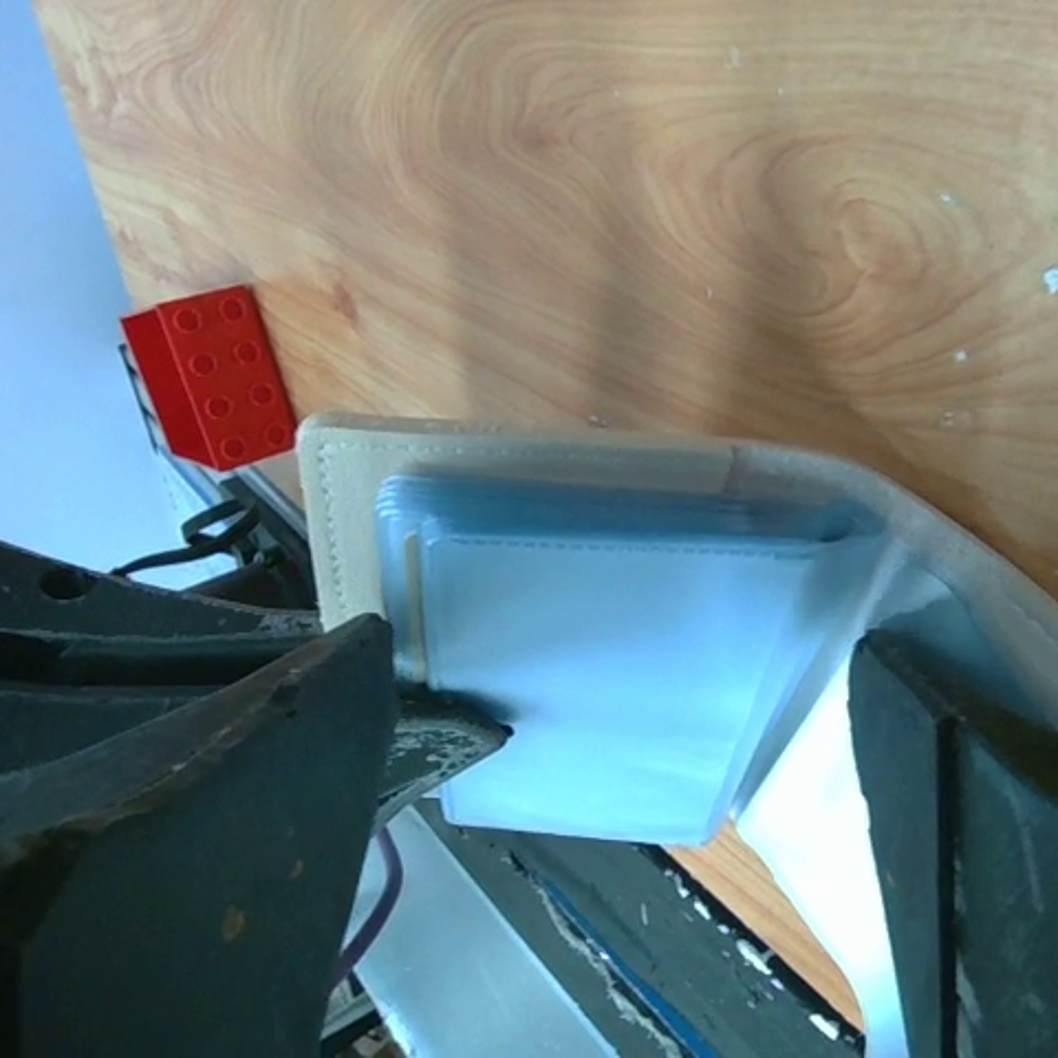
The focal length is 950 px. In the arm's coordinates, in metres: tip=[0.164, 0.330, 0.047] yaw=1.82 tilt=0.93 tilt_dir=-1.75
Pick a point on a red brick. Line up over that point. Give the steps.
Red brick: at (206, 375)
Going straight down, the gripper lands at: (622, 638)
Error right in the picture ≈ -0.257 m
Error up in the picture ≈ -0.035 m (as if seen from straight overhead; perspective puts the point's pixel above the landing spot)
Picture right, in the arm's axes = (cos(yaw), sin(yaw)) = (cos(1.82), sin(1.82)) = (-0.247, 0.969)
Picture up, in the arm's axes = (-sin(yaw), cos(yaw)) = (-0.969, -0.247)
Move = error right × picture right + error up × picture up = -0.257 × (-0.247, 0.969) + (-0.035) × (-0.969, -0.247) = (0.097, -0.240) m
Goal = tip + move = (0.164, 0.330) + (0.097, -0.240) = (0.261, 0.090) m
Distance to move = √(0.097² + (-0.240)²) = 0.259 m
Lined up before moving (within 0.02 m)? 0.259 ≥ 0.02, so no
